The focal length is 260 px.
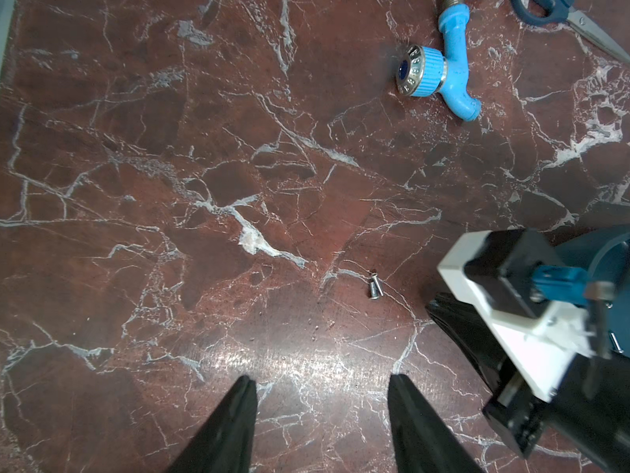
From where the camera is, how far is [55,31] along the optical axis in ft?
0.752

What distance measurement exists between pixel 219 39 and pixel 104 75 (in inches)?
4.03

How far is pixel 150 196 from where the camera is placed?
23.8 centimetres

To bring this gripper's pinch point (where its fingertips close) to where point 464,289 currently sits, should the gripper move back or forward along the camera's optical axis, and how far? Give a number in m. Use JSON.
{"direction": "forward", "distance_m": 0.051}

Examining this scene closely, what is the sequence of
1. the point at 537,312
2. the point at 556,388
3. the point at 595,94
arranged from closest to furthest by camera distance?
the point at 537,312 < the point at 556,388 < the point at 595,94

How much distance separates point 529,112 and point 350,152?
20.8cm

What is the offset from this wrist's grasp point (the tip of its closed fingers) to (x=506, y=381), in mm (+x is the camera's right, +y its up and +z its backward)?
(117, -34, -67)

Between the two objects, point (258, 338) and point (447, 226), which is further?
point (447, 226)

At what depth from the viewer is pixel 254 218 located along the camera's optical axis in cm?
24.9

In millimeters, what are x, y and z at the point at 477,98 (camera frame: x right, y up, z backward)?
(173, 137, -276)

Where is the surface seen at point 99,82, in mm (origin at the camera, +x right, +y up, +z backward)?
(-186, 125, -233)

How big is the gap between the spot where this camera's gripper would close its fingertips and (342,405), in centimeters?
19.6

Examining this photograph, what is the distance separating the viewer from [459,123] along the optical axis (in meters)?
0.273

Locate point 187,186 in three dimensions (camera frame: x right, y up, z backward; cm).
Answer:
(-11.4, 4.2, -24.2)

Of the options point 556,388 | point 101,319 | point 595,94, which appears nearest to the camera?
point 556,388

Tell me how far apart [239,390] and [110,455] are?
252mm

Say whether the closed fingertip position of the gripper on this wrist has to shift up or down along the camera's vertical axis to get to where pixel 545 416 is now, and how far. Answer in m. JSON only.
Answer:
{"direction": "down", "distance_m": 0.053}

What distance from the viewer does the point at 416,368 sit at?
0.880 feet

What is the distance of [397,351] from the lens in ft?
0.872

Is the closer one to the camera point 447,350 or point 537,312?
point 537,312

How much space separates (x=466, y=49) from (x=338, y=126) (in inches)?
5.58

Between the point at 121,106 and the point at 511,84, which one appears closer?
the point at 121,106

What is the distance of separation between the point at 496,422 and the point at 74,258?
335mm

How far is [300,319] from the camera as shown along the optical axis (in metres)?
0.254

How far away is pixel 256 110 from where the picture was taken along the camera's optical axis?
249 mm

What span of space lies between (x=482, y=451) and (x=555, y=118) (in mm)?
350

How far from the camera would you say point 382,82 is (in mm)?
263
